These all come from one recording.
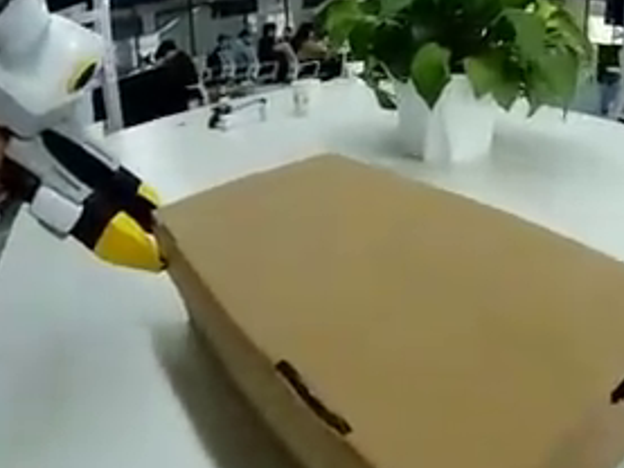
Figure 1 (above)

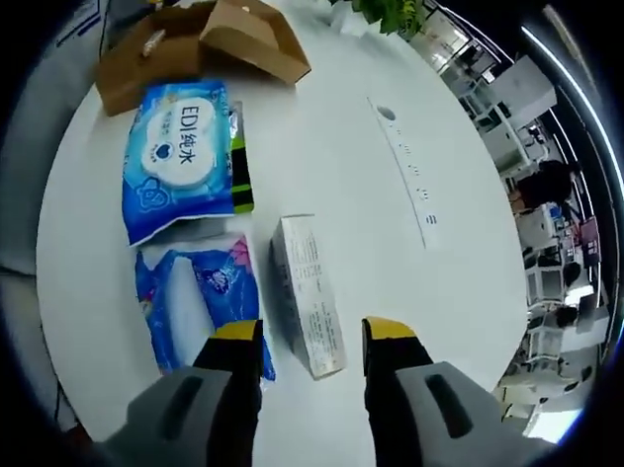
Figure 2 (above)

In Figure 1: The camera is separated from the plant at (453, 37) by 532 mm.
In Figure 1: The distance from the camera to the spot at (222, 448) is 234 mm.
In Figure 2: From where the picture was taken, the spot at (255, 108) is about 232 mm away.
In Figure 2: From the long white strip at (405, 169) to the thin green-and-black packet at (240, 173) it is 241 mm.
